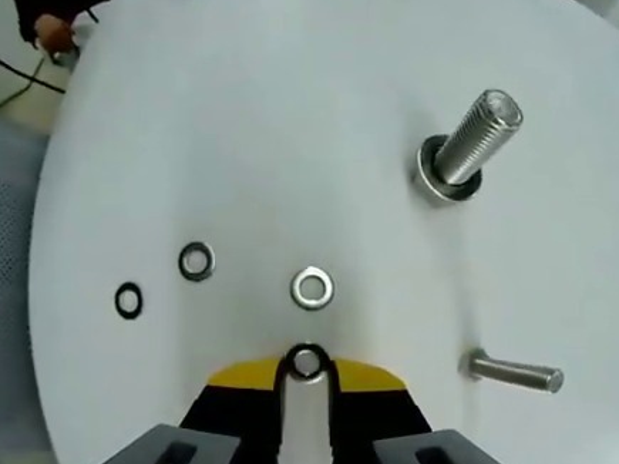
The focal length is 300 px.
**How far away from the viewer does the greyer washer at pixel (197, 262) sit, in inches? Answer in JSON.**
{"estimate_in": 5}

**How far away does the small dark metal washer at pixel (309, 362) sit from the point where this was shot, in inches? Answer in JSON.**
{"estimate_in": 5}

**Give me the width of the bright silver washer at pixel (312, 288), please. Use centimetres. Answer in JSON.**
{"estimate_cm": 2}

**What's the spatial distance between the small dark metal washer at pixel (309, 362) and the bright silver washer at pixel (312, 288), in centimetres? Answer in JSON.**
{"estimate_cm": 3}

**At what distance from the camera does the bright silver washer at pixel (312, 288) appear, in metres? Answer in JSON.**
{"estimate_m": 0.13}

